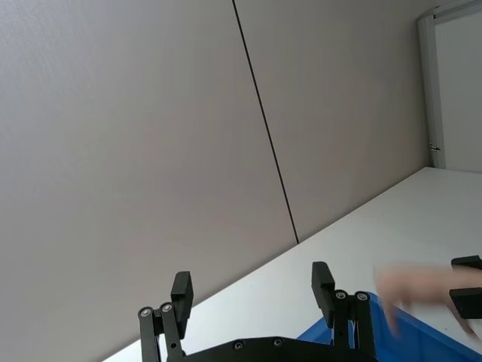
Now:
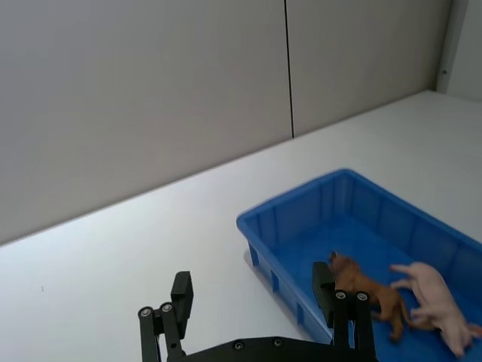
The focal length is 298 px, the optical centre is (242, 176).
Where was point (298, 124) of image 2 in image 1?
[301, 226]
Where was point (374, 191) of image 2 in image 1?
[405, 323]
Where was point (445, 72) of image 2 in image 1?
[438, 149]
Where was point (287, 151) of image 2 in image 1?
[294, 262]
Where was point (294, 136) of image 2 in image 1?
[299, 241]
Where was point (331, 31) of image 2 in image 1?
[315, 133]
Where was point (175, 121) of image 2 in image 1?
[167, 250]
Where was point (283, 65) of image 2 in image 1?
[273, 174]
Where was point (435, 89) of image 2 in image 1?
[433, 166]
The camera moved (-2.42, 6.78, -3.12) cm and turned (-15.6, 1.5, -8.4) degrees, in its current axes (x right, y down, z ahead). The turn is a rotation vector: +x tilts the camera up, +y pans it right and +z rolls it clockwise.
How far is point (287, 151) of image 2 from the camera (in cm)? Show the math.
In image 1: (294, 262)
Lens distortion: small
Corrected for the turn = (294, 262) rotated by (15.6, -1.5, 8.4) degrees = (277, 184)
Disparity in y = 184 - 151 = 33 px
Pixels from centre = 184 - 176 = 8 px
Depth = (focal length · move down - pixels from centre · move ahead) / disparity = (298 · 6.78 - 8 · (-3.12)) / 33 = (2020.44 - (-24.96)) / 33 = 2045.4 / 33 = 62.0 cm
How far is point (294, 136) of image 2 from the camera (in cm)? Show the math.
In image 1: (299, 241)
Lens distortion: small
Corrected for the turn = (299, 241) rotated by (15.6, -1.5, 8.4) degrees = (286, 166)
Disparity in y = 166 - 136 = 30 px
Pixels from centre = 166 - 176 = -10 px
Depth = (focal length · move down - pixels from centre · move ahead) / disparity = (298 · 6.78 - (-10) · (-3.12)) / 30 = (2020.44 - 31.2) / 30 = 1989.24 / 30 = 66.3 cm
